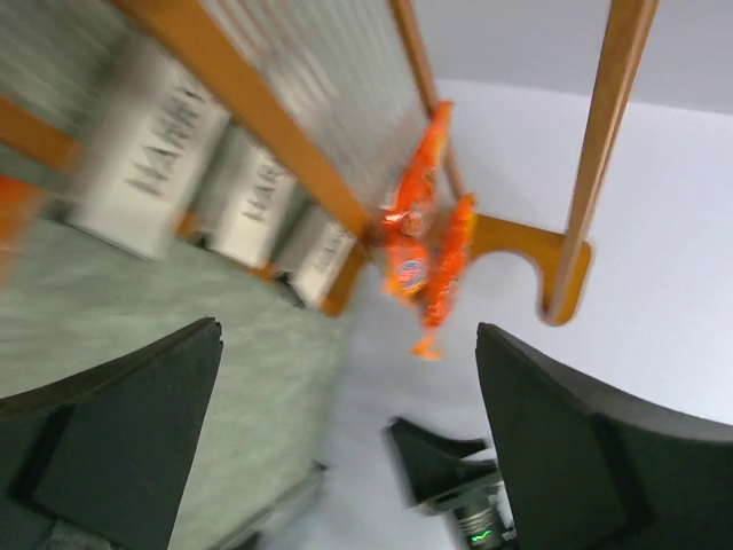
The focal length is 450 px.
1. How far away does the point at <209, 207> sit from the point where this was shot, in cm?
~32.0 cm
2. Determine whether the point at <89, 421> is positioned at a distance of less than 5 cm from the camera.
No
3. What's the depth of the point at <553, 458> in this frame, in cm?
~8.3 cm
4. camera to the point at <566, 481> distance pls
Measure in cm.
~7.7 cm
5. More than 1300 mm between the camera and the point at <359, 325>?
No
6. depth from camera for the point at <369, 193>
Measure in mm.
~315 mm
